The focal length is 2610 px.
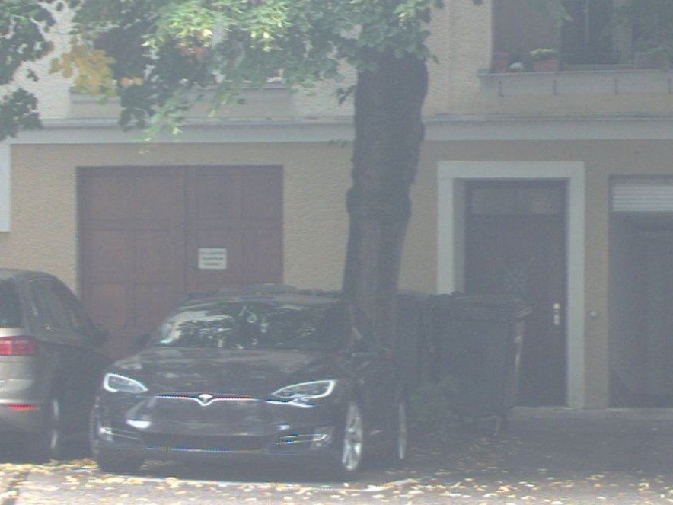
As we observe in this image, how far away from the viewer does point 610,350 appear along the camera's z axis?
29141 mm

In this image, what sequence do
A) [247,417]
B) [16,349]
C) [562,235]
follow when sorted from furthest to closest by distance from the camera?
[562,235] > [16,349] > [247,417]

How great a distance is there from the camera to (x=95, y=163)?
99.1 feet

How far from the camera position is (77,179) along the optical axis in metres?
30.2

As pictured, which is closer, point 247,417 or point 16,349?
point 247,417

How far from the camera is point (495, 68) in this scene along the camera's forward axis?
2950 cm

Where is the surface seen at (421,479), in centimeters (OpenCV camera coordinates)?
(65, 173, 1999)

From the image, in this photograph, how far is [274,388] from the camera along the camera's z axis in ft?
61.1

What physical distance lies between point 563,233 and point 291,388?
11.5m

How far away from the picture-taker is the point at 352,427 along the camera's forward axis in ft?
62.2

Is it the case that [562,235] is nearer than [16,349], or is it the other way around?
[16,349]

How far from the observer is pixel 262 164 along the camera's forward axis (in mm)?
29976

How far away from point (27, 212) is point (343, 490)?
42.2 feet

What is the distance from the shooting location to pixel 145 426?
18.7 metres

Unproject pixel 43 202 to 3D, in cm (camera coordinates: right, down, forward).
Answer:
(-341, -58, 3032)

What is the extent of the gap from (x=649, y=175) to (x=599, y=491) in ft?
35.8

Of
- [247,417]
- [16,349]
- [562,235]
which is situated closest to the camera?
[247,417]

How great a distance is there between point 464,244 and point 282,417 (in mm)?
10941

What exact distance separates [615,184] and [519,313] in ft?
15.5

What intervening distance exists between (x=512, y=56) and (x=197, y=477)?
11413 mm

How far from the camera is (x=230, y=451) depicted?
18683 mm

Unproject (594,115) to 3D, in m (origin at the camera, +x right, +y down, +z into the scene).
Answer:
(2.89, -1.52, 29.25)
